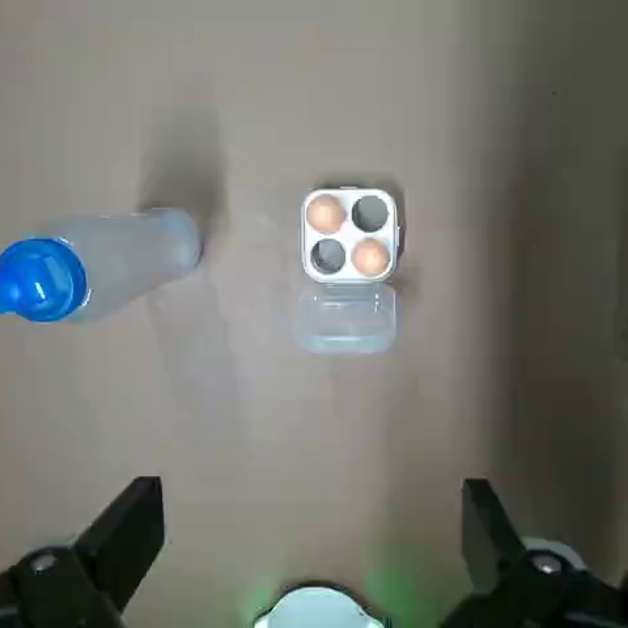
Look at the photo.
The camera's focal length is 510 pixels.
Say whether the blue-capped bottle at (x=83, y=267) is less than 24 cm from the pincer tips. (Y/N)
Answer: N
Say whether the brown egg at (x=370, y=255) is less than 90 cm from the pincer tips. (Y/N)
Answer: Y
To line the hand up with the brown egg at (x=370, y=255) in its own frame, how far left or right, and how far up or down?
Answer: right 3.2 cm, up 7.1 cm
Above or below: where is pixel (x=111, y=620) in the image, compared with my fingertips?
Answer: below
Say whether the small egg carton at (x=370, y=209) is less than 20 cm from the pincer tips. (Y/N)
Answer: N
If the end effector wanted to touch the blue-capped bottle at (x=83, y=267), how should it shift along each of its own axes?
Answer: left 19.1 cm, up 6.2 cm, forward 23.0 cm
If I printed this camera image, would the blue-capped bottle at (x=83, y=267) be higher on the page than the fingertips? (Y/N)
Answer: Y
